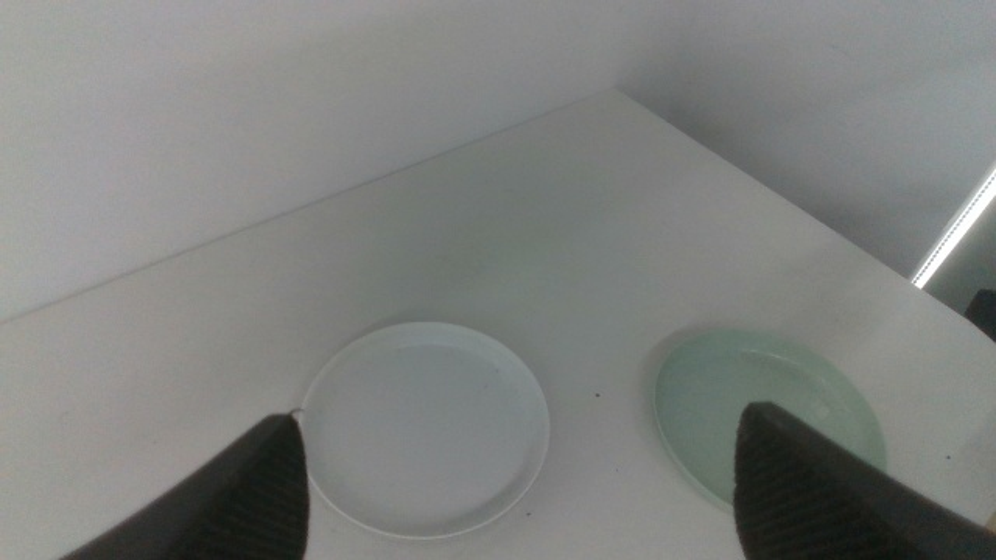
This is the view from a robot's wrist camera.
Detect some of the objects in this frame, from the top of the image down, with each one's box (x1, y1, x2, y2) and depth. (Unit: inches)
white plate: [302, 324, 549, 538]; 21.8 in
light green plate: [655, 330, 886, 510]; 23.6 in

